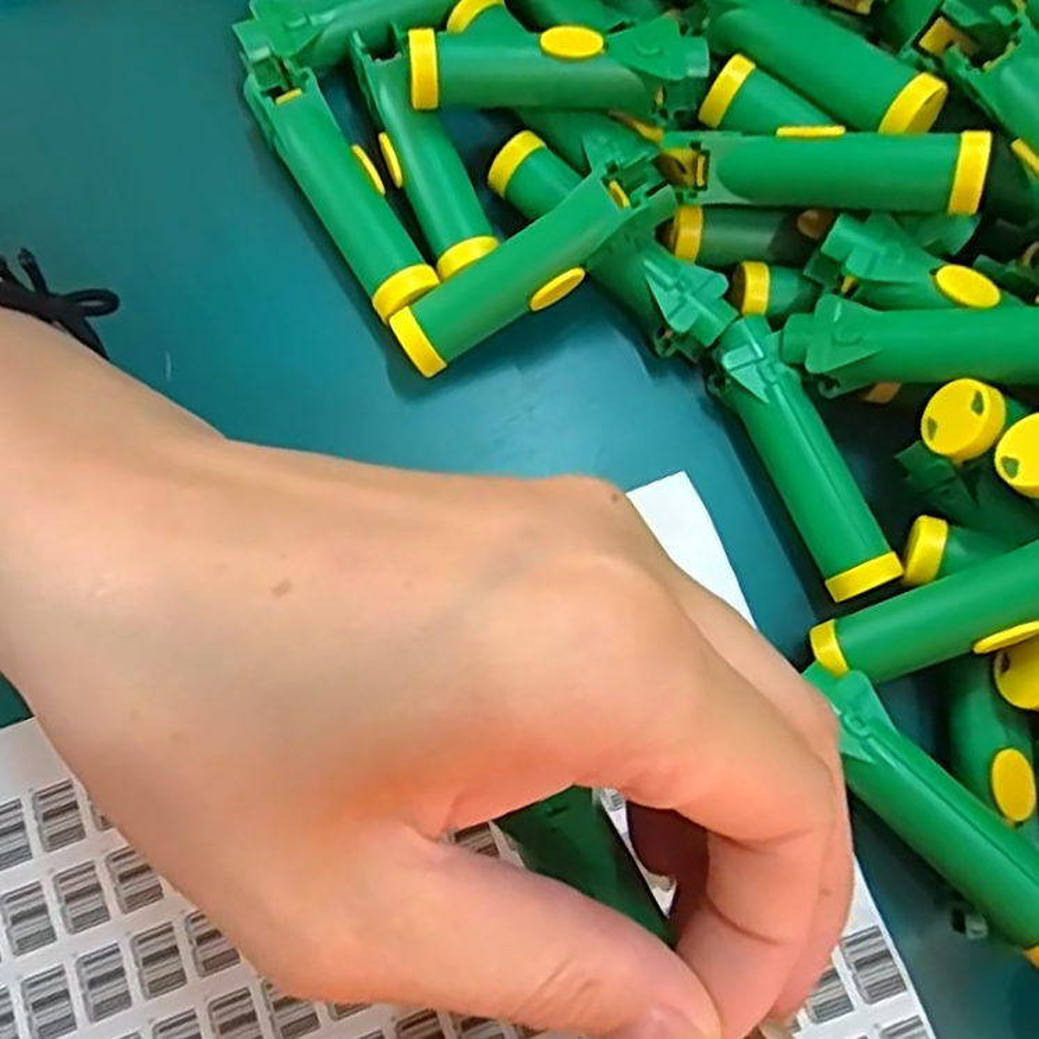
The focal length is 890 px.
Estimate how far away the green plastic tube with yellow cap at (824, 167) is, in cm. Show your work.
Edges: (665, 172), (988, 172)
Real span ≈ 8.4 cm
Span in the image = 988 - 665 = 323 px
Depth = focal length · real span / span in the image = 890 · 8.4 / 323 = 23.1 cm
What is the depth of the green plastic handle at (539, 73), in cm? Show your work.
Edges: (408, 81), (710, 63)
Real span ≈ 8.3 cm
Span in the image = √((710 - 408)² + (81 - 63)²) = 303 px
Depth = focal length · real span / span in the image = 890 · 8.3 / 303 = 24.4 cm
